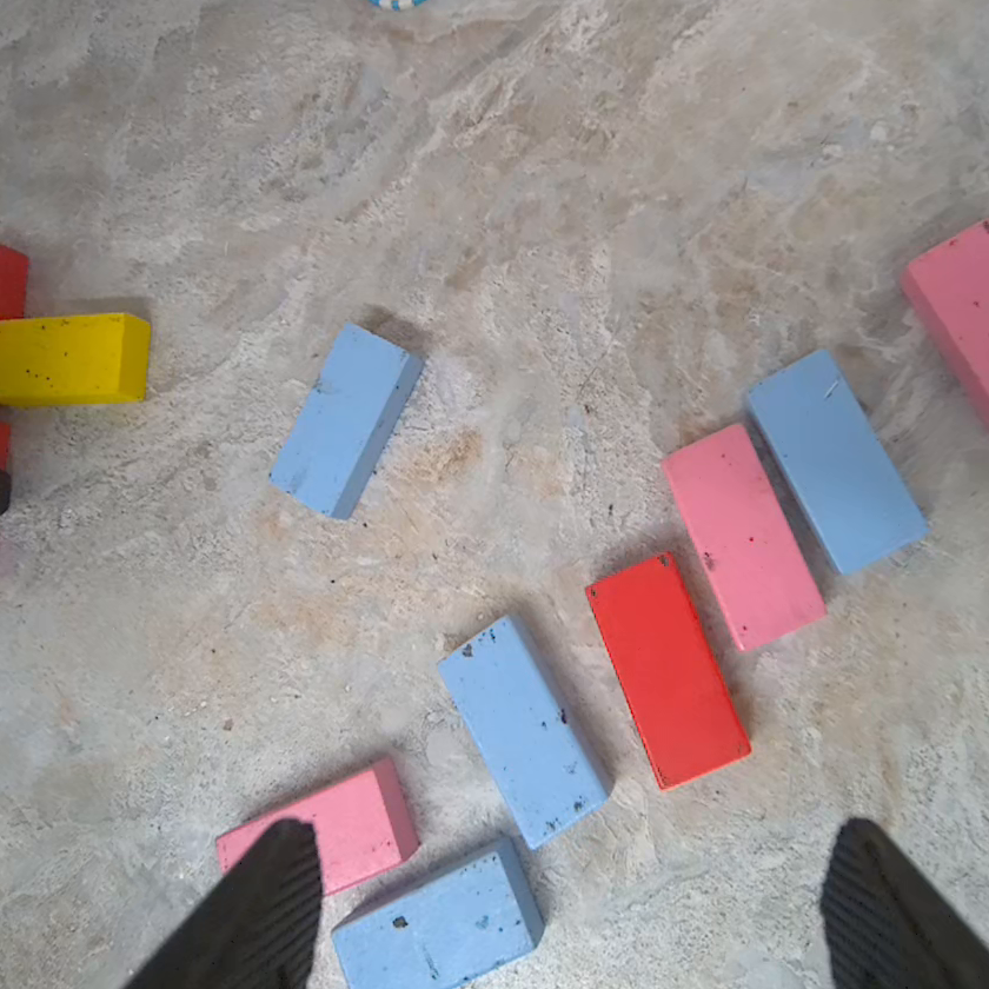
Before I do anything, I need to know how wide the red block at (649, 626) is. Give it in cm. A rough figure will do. 3 centimetres.
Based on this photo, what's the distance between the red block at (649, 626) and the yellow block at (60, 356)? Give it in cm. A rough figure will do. 24 centimetres.
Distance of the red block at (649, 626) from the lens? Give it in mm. 246 millimetres.
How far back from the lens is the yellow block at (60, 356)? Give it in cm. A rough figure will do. 31 centimetres.
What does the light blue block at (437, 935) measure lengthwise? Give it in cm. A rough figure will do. 6 centimetres.
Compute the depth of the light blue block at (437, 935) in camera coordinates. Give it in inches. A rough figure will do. 10 inches.
